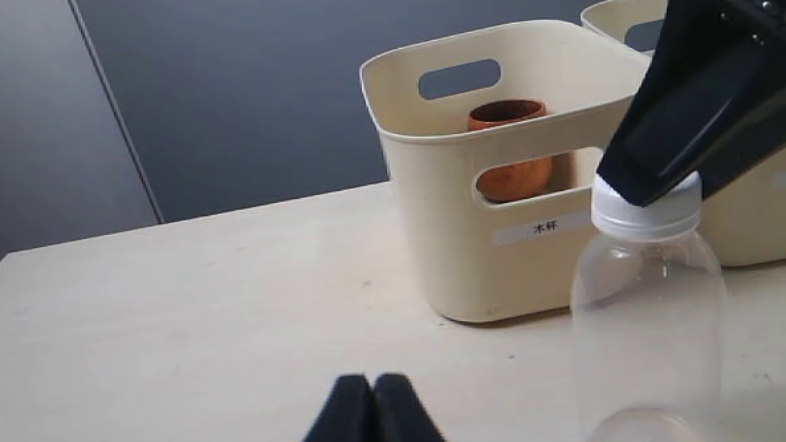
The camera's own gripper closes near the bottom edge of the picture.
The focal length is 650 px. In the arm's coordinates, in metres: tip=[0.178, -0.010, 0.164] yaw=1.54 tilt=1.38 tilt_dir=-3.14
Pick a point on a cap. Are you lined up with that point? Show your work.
Cap: at (647, 213)
Going straight down, the gripper lands: below the picture
Gap right in the picture ≈ 0.106 m
Gap up in the picture ≈ 0.152 m
Picture right, in the arm's axes = (cos(yaw), sin(yaw)) = (cos(1.54), sin(1.54)) = (0.031, 1.000)
Picture up, in the arm's axes = (-sin(yaw), cos(yaw)) = (-1.000, 0.031)
Move = gap right × picture right + gap up × picture up = 0.106 × (0.031, 1.000) + 0.152 × (-1.000, 0.031) = (-0.149, 0.111) m
Target = tip + move = (0.178, -0.010) + (-0.149, 0.111) = (0.029, 0.101) m
Length of the move = √((-0.149)² + 0.111²) = 0.186 m
Lined up (within 0.02 m)? 0.186 ≥ 0.02, so no
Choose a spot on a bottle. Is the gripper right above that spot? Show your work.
Bottle: at (643, 347)
Going straight down, the gripper lands: below the picture
Gap right in the picture ≈ 0.107 m
Gap up in the picture ≈ 0.145 m
Picture right, in the arm's axes = (cos(yaw), sin(yaw)) = (cos(1.54), sin(1.54)) = (0.031, 1.000)
Picture up, in the arm's axes = (-sin(yaw), cos(yaw)) = (-1.000, 0.031)
Move = gap right × picture right + gap up × picture up = 0.107 × (0.031, 1.000) + 0.145 × (-1.000, 0.031) = (-0.142, 0.111) m
Target = tip + move = (0.178, -0.010) + (-0.142, 0.111) = (0.036, 0.101) m
Length of the move = √((-0.142)² + 0.111²) = 0.180 m
Lined up (within 0.02 m)? 0.180 ≥ 0.02, so no
